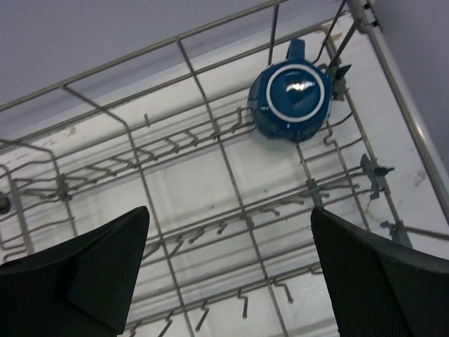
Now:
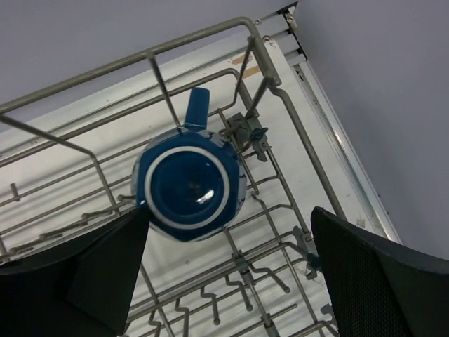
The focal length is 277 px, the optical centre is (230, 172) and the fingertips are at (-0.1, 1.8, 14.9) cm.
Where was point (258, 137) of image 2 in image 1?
[341, 73]
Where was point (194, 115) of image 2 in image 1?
[295, 53]
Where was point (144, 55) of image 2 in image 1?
[272, 3]
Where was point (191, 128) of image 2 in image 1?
[296, 58]
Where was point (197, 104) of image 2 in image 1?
[296, 47]
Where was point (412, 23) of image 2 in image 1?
out of view
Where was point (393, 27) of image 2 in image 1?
out of view
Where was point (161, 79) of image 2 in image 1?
[274, 26]
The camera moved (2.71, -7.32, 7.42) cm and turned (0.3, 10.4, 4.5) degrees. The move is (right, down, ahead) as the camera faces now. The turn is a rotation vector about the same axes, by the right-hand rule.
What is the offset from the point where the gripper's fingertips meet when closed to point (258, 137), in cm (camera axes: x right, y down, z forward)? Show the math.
Match in image 1: (341, 73)
Lens distortion: small
With the camera's turn undone = (341, 73) rotated by (-0.3, -10.4, -4.5) degrees = (278, 74)
Disparity in y = 74 - 137 = -63 px
Pixels from centre = 74 - 172 = -98 px
Depth = (focal length * move down - pixels from centre * move ahead) / disparity = (277 * (-7.32) - (-98) * 7.42) / (-63) = (-2027.64 - (-727.16)) / (-63) = -1300.48 / (-63) = 20.6 cm
Right of the camera = (x - centre x) * depth / focal length = (258 - 230) * 20.6 / 277 = 2.1 cm
Down from the camera = (y - centre y) * depth / focal length = (137 - 172) * 20.6 / 277 = -2.6 cm
From the fingertips = (right, down, depth) - fingertips = (2.1, -2.6, 20.6) - (-0.1, 1.8, 14.9) = (2.2, -4.4, 5.7) cm
If I closed now, would that point be between the fingertips? no
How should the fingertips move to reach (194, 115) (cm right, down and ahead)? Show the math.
Match in image 1: (295, 53)
Lens distortion: small
With the camera's turn undone = (295, 53) rotated by (-0.3, -10.4, -4.5) degrees = (234, 55)
Disparity in y = 55 - 115 = -60 px
Pixels from centre = 55 - 172 = -117 px
Depth = (focal length * move down - pixels from centre * move ahead) / disparity = (277 * (-7.32) - (-117) * 7.42) / (-60) = (-2027.64 - (-868.14)) / (-60) = -1159.5 / (-60) = 19.3 cm
Right of the camera = (x - centre x) * depth / focal length = (194 - 230) * 19.3 / 277 = -2.5 cm
Down from the camera = (y - centre y) * depth / focal length = (115 - 172) * 19.3 / 277 = -4.0 cm
From the fingertips = (right, down, depth) - fingertips = (-2.5, -4.0, 19.3) - (-0.1, 1.8, 14.9) = (-2.4, -5.8, 4.4) cm
If I closed now, would that point be between the fingertips? no
